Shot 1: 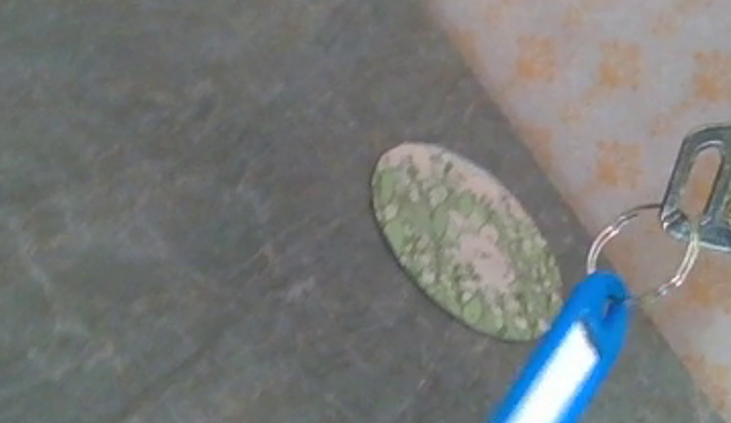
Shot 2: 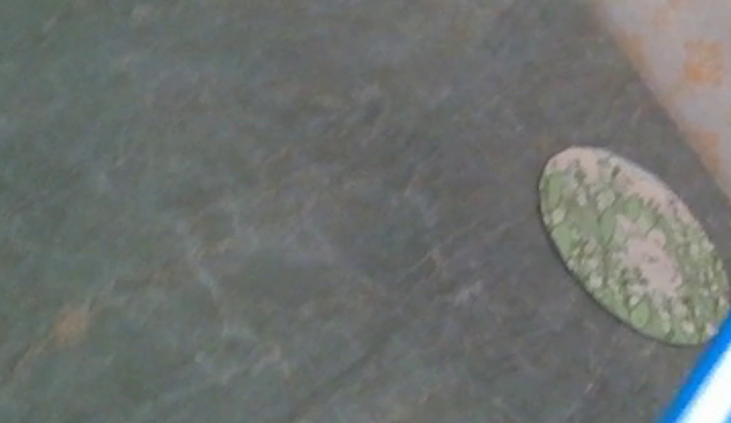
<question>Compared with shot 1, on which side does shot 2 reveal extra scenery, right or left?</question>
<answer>left</answer>
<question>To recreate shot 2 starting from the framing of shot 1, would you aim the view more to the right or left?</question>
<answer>left</answer>
